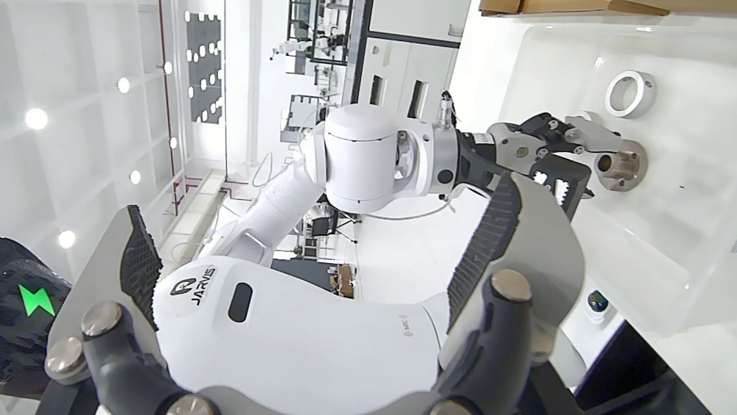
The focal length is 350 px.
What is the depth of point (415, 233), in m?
3.25
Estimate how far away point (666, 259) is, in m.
0.30
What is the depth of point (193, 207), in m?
6.80
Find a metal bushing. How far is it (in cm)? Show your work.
Pixel: (618, 170)
Opposite edges: (614, 153), (635, 185)
Span in pixels = √((635 − 614)² + (185 − 153)²) = 38 px
Physical span ≈ 3.9 cm
Distance = focal length × physical span ÷ span in pixels = 350 × 3.9 ÷ 38 = 35.9 cm
